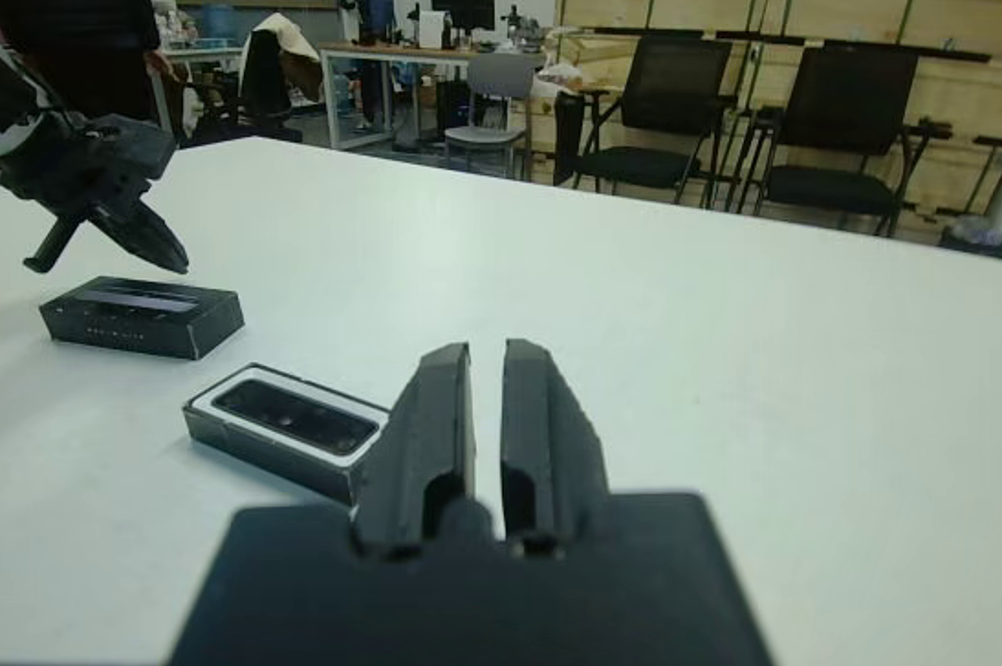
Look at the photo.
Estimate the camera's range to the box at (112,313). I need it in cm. About 35.1 cm.
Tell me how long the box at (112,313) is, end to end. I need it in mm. About 126 mm.
